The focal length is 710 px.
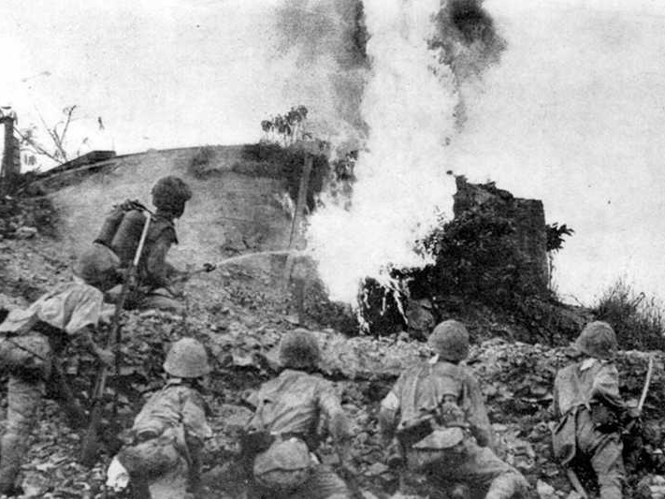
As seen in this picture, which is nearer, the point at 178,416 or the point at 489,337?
the point at 178,416

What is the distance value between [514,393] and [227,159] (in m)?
13.1

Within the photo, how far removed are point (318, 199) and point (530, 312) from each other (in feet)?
19.1

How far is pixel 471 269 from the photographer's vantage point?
15600 millimetres

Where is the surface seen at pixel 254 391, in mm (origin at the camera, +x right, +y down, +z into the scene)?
(-735, 1346, 6749)

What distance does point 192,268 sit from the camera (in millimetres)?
16022

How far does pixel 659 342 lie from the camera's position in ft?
60.9

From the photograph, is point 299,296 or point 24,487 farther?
point 299,296

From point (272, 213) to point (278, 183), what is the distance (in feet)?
3.83

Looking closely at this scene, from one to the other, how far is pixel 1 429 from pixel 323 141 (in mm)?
13095

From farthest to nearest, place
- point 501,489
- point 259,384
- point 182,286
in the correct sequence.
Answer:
point 182,286 > point 259,384 > point 501,489

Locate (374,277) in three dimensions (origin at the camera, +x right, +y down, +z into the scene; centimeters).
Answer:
(85, 56, 1429)

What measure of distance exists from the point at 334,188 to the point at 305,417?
1242cm

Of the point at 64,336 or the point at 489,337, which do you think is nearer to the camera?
the point at 64,336

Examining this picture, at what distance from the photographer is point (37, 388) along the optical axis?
6129 millimetres

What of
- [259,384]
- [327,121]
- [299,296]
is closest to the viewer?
[259,384]

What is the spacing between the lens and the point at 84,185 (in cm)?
1809

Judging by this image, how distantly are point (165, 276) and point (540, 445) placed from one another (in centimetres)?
503

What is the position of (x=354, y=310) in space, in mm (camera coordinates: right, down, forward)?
(452, 1222, 14300)

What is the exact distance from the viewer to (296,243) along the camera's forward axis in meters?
15.3

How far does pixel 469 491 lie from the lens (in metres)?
5.68

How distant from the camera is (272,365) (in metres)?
8.11

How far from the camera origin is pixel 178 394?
5.66 m
